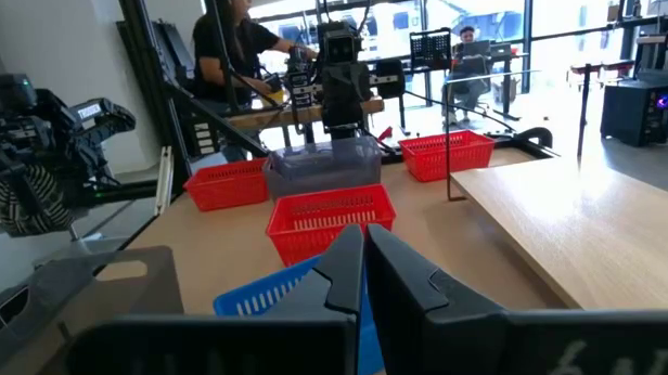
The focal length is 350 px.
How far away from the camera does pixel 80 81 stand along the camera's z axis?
9.367 ft

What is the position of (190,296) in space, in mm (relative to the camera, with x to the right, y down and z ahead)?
(-164, 125, 407)

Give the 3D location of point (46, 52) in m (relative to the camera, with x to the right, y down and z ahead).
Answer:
(-2.247, -1.054, 2.774)

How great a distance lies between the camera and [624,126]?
8.994 ft

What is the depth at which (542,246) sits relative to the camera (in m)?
0.34

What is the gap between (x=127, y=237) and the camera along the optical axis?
0.59 meters

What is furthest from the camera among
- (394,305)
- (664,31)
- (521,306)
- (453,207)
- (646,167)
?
(664,31)

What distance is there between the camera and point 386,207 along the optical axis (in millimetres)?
455

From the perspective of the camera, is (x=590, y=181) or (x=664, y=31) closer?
(x=590, y=181)

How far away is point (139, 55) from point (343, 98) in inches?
17.47

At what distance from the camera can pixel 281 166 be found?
564mm

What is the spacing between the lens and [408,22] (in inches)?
129.30

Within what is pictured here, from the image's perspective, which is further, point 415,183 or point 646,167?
point 646,167

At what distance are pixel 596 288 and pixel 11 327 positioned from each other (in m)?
0.54

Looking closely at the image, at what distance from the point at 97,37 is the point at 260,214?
120.72 inches

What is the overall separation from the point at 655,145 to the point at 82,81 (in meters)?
4.50

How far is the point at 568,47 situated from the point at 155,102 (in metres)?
3.84

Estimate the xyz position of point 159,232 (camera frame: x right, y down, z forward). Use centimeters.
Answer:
(-28.2, 7.3, 57.8)

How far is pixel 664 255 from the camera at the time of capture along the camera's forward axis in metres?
0.31

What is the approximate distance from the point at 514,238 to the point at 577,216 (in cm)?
9.1

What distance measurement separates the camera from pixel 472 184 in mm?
478

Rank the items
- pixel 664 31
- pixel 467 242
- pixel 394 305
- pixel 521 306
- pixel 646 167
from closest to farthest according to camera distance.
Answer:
1. pixel 394 305
2. pixel 521 306
3. pixel 467 242
4. pixel 646 167
5. pixel 664 31
